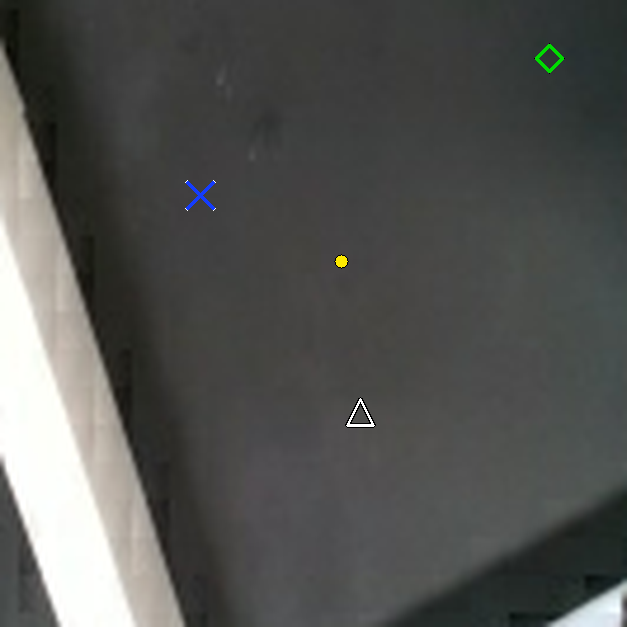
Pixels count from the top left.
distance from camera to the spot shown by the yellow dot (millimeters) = 223
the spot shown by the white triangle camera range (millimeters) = 233
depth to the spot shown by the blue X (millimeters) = 217
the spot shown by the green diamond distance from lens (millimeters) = 211
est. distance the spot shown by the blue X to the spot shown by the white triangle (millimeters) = 63
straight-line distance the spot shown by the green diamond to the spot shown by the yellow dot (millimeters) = 65
